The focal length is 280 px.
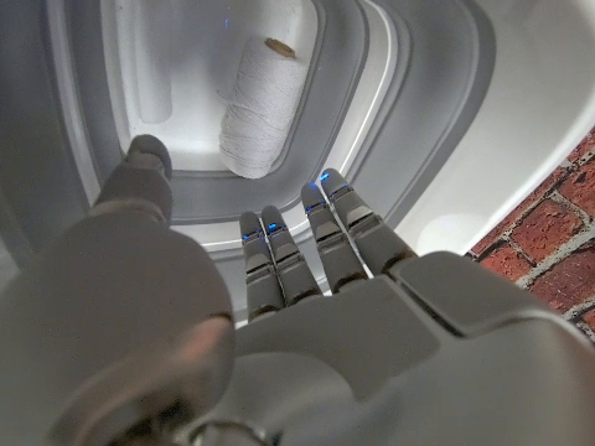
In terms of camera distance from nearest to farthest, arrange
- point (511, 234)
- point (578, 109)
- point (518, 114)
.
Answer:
point (578, 109)
point (518, 114)
point (511, 234)

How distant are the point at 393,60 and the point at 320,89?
6.7 cm

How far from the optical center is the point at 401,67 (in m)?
0.171

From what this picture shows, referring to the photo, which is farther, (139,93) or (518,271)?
(518,271)

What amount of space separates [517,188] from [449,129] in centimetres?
4.5

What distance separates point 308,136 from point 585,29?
0.181 m

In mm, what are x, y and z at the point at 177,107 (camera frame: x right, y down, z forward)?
(-105, -93, 243)

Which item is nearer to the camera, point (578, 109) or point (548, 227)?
point (578, 109)

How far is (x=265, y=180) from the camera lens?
0.908 feet

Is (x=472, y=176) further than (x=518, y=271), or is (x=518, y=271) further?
(x=518, y=271)

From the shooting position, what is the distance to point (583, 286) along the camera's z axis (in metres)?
0.417

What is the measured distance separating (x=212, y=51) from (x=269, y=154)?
0.286ft

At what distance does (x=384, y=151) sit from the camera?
19.7 centimetres

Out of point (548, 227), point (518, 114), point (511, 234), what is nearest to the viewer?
point (518, 114)

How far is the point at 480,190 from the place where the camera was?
6.08 inches

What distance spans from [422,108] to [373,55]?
0.155 feet

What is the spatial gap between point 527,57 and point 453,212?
3.13 inches

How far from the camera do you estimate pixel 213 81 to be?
0.238 meters

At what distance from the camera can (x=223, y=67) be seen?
231mm

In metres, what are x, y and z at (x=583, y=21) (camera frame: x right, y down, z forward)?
(0.087, -0.056, 0.088)

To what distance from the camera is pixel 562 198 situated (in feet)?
1.371

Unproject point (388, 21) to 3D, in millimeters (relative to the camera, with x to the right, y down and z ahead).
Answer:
(52, -107, 163)

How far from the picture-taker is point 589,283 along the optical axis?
411 millimetres
